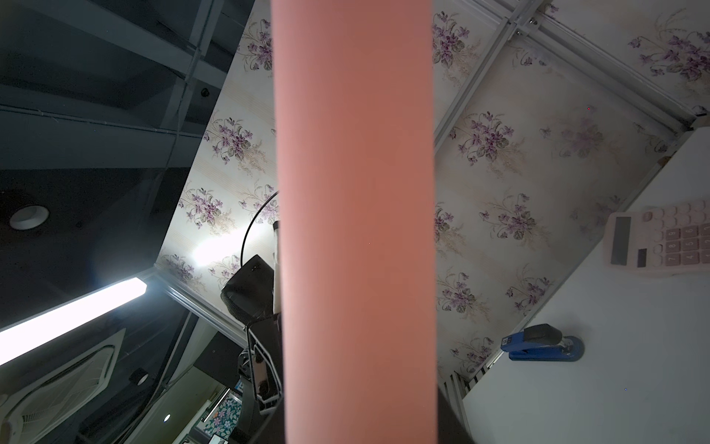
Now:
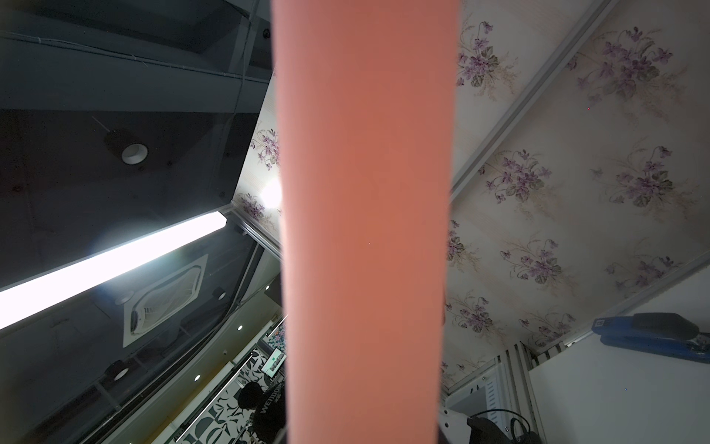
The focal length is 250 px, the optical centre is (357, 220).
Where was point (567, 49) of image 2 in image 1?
[446, 124]
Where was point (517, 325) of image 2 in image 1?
[450, 355]
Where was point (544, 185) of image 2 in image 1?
[449, 227]
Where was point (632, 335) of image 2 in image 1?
[526, 347]
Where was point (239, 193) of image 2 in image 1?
[163, 255]
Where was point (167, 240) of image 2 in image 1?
[69, 317]
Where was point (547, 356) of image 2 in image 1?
[475, 381]
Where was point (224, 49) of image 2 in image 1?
[156, 106]
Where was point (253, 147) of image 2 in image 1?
[181, 206]
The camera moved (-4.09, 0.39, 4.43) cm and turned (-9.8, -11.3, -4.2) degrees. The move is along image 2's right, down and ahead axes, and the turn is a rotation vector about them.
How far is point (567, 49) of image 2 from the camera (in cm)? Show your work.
Same point in image 1: (446, 124)
Lens distortion: small, but non-square pixels can throw off triangulation
Depth by eye: about 44.0 cm
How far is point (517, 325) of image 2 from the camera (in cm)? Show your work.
Same point in image 1: (450, 355)
Lens distortion: small, but non-square pixels can throw off triangulation
Depth by eye: about 65.4 cm
